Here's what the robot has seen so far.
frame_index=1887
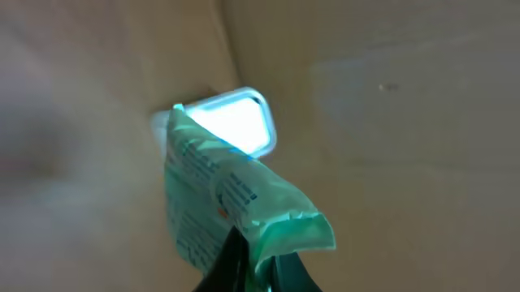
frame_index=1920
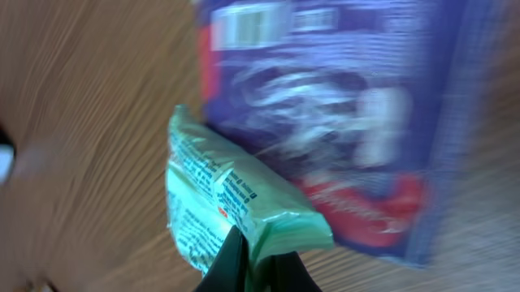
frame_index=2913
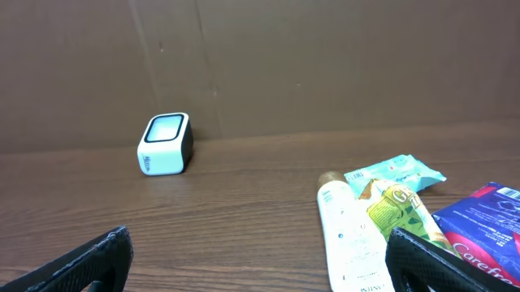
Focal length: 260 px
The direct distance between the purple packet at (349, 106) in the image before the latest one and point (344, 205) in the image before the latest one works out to 6.7 cm.
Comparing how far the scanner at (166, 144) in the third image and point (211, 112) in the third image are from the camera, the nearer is the scanner at (166, 144) in the third image.
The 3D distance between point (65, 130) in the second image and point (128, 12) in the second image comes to 17.2 cm.
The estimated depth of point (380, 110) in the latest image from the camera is 59.3 cm.
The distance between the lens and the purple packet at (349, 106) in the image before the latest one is 16.1 cm.
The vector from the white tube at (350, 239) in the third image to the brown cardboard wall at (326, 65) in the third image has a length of 40.1 cm.
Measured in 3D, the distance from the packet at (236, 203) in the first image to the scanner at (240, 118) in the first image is 24.3 cm.
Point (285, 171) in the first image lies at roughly 46.1 cm from the camera.
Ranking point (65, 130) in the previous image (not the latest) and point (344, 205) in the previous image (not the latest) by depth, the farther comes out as point (65, 130) in the previous image (not the latest).
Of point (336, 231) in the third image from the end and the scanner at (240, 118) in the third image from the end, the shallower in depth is the scanner at (240, 118) in the third image from the end.
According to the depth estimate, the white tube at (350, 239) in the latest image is 27.4 cm from the camera.
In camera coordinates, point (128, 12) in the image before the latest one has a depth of 22.4 cm.
